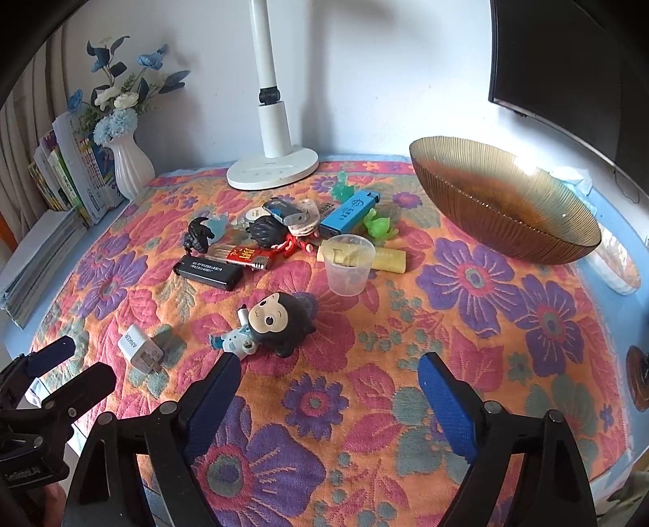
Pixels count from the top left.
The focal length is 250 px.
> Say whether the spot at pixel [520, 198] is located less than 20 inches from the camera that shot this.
Yes.
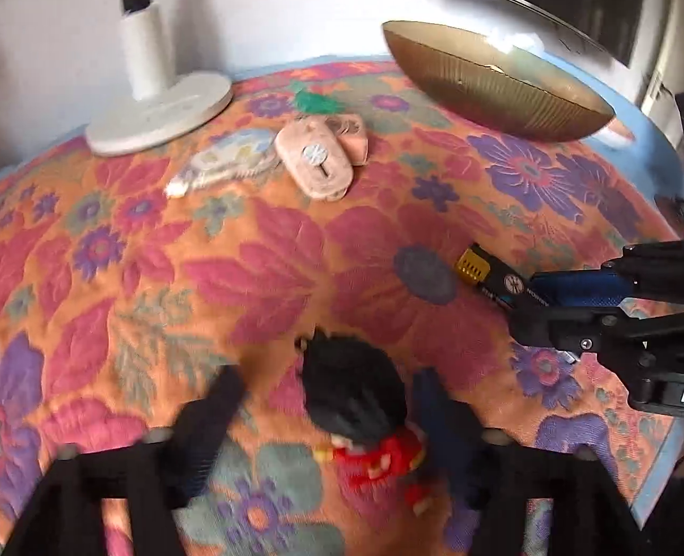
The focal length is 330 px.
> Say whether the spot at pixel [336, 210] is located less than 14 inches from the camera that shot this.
Yes.
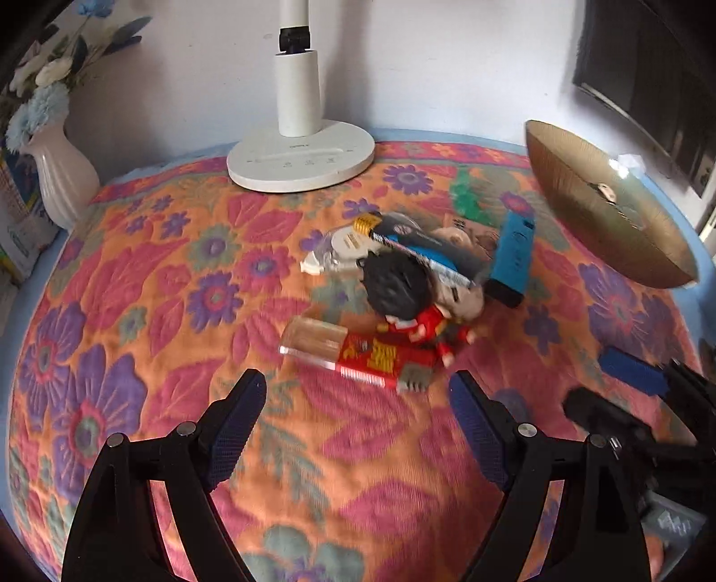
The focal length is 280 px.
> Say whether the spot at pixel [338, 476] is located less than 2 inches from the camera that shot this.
No.
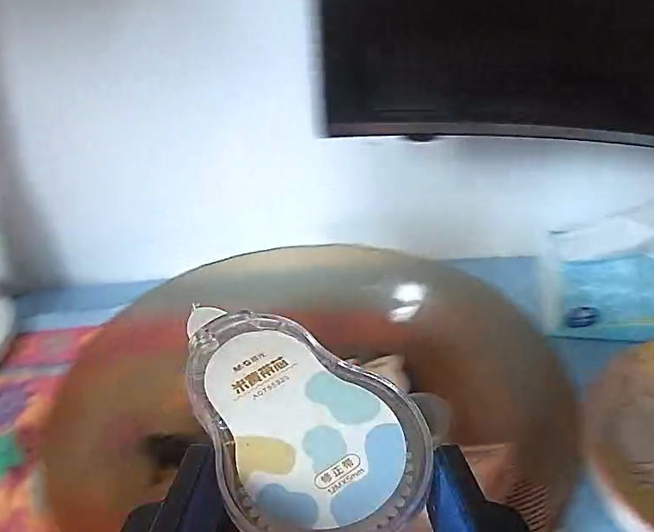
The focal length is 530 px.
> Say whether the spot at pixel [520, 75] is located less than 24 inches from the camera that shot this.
Yes.
